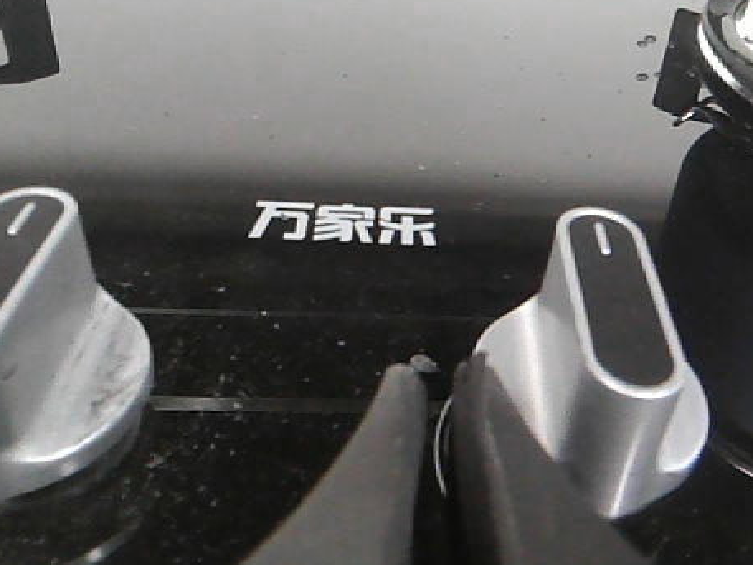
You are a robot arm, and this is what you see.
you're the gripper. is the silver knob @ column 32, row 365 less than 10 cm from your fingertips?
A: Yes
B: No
A
